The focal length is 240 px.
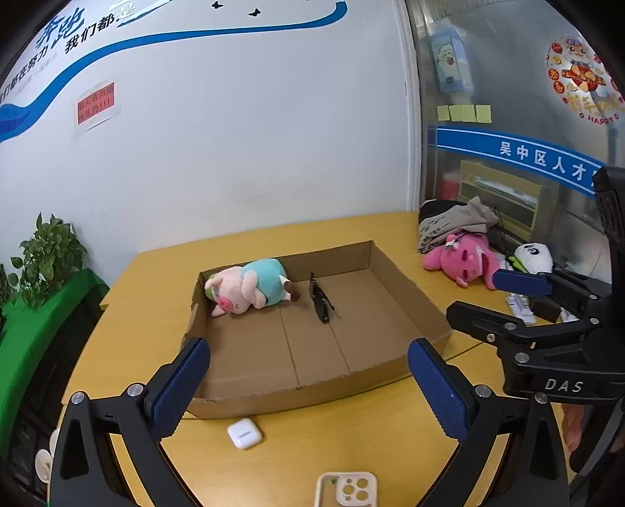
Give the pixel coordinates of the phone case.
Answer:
(348, 490)

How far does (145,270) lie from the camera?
0.76 meters

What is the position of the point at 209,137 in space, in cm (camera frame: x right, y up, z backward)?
(-38.8, 50.4, -78.0)

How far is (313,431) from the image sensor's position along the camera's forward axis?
0.30 metres

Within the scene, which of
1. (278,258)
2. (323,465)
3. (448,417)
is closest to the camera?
(448,417)

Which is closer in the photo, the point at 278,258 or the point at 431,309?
the point at 431,309

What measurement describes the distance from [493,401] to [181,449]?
1.319 feet

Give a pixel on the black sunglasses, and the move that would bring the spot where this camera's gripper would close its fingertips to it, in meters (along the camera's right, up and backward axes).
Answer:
(320, 298), offset (0.025, -0.036, -0.399)

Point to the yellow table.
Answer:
[352,437]

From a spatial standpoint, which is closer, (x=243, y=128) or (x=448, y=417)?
(x=448, y=417)

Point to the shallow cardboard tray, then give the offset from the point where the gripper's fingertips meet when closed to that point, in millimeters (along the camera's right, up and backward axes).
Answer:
(414,296), offset (221, -28, -340)

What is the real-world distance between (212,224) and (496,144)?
4.036 ft

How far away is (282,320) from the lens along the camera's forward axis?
1.697 ft

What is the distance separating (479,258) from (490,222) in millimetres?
202

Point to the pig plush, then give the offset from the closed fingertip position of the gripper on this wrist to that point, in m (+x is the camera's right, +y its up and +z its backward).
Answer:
(250, 289), offset (-0.125, -0.012, -0.367)

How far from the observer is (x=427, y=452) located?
23.7cm

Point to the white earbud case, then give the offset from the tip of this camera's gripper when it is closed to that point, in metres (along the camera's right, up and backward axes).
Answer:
[244, 433], offset (-0.095, -0.210, -0.151)

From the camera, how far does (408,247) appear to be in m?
0.79

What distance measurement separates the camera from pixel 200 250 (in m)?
0.87

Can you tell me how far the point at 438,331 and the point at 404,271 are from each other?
0.29m

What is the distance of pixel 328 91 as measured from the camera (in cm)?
77.1

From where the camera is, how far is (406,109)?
87.7cm

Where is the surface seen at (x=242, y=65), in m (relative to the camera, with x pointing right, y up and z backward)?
(-0.257, 0.773, -0.653)
